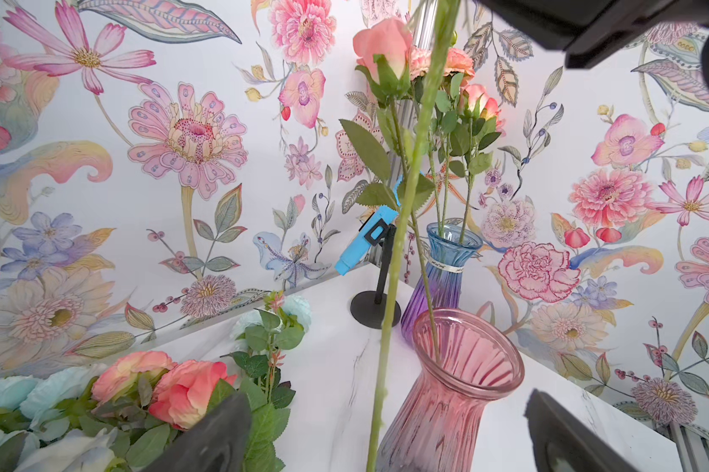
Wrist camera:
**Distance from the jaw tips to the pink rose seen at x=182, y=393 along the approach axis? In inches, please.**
The pink rose seen at x=182, y=393: 5.5in.

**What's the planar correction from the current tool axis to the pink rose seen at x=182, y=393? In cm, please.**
It's 21.5cm left and 17.2cm down.

